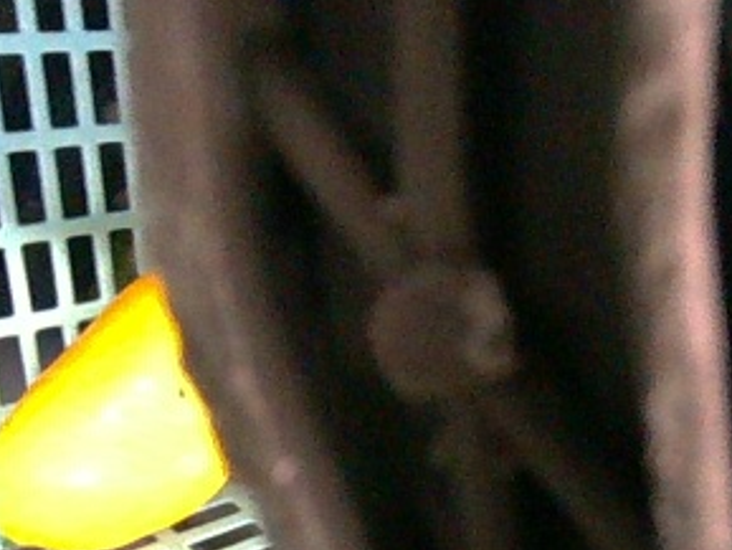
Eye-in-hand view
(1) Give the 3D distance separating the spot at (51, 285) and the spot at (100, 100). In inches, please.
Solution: 2.2 inches
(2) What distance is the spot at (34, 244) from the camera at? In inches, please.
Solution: 12.0 inches
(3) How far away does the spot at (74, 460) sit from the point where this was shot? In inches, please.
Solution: 11.2 inches
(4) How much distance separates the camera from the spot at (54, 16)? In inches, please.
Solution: 11.7 inches
